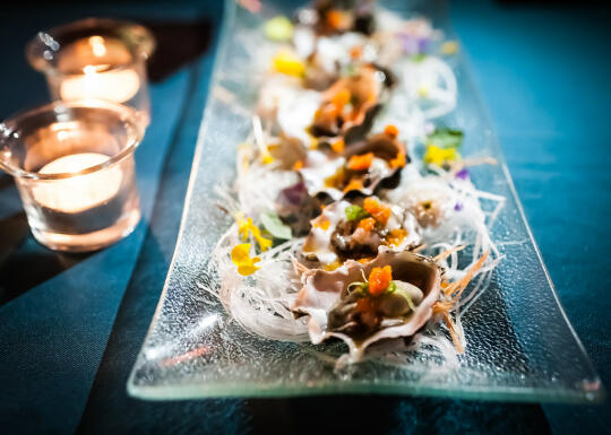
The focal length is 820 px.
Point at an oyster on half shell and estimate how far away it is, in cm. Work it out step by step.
Position in the image: (355, 235)
Opposite edges: (303, 243), (416, 224)
Size in pixels = sqrt((416 - 303)^2 + (243 - 224)^2) = 115 px
Real size: about 5.0 cm
Distance from the camera = focal length * real size / size in pixels = 820 * 5.0 / 115 = 35.7 cm
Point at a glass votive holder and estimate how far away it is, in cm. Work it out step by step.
Position in the image: (95, 61)
Opposite edges: (26, 49), (145, 70)
Size in pixels = sqrt((145 - 26)^2 + (70 - 49)^2) = 121 px
Real size: about 7.2 cm
Distance from the camera = focal length * real size / size in pixels = 820 * 7.2 / 121 = 48.8 cm
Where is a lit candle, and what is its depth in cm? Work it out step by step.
Position in the image: (78, 185)
Opposite edges: (33, 193), (121, 174)
Size in pixels = sqrt((121 - 33)^2 + (193 - 174)^2) = 90 px
Real size: about 4.2 cm
Distance from the camera = focal length * real size / size in pixels = 820 * 4.2 / 90 = 38.3 cm
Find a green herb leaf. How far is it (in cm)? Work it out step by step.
Position in the image: (446, 138)
Opposite edges: (427, 138), (463, 137)
Size in pixels = sqrt((463 - 427)^2 + (138 - 137)^2) = 36 px
Real size: about 1.9 cm
Distance from the camera = focal length * real size / size in pixels = 820 * 1.9 / 36 = 43.3 cm
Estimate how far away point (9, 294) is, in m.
0.374
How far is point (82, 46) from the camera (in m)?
0.507
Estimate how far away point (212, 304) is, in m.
0.344
